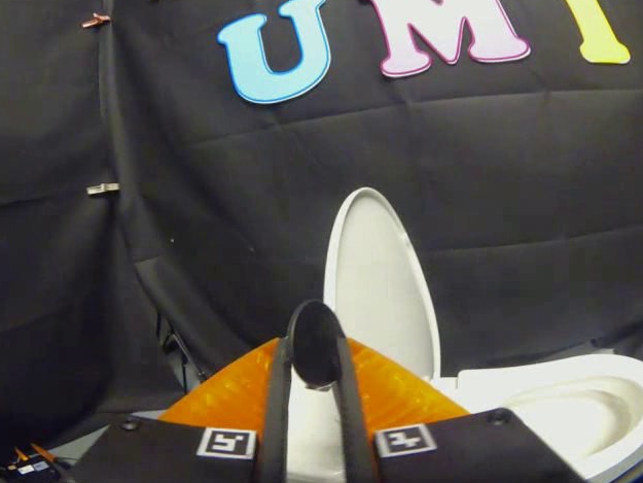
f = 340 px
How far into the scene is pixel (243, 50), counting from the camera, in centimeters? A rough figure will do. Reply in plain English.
The distance from the camera to pixel (243, 50) is 69 centimeters.
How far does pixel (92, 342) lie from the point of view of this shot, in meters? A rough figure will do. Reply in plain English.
In this image, the depth of pixel (92, 342) is roughly 0.86 meters.
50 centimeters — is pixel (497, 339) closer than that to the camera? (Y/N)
N
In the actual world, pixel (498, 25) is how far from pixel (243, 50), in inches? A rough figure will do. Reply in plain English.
Measured in 3D, the distance from pixel (498, 25) to pixel (243, 50) is 24 inches.
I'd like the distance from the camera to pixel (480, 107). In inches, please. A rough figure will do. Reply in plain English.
The distance between the lens and pixel (480, 107) is 23 inches.
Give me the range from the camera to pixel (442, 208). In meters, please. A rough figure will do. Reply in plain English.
The depth of pixel (442, 208) is 0.67 meters.
